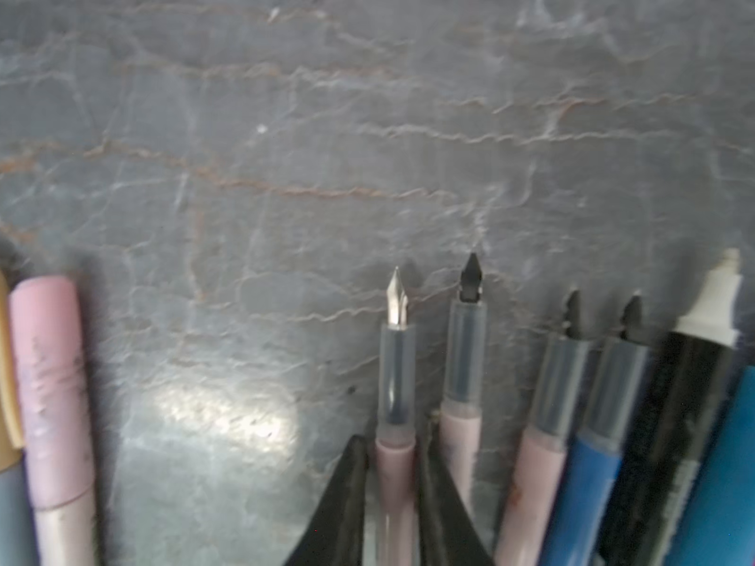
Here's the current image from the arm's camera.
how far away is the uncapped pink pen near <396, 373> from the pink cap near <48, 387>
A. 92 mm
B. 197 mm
A
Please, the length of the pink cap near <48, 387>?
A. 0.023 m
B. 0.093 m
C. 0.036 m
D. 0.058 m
D
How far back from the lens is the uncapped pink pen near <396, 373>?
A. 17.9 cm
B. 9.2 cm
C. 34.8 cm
B
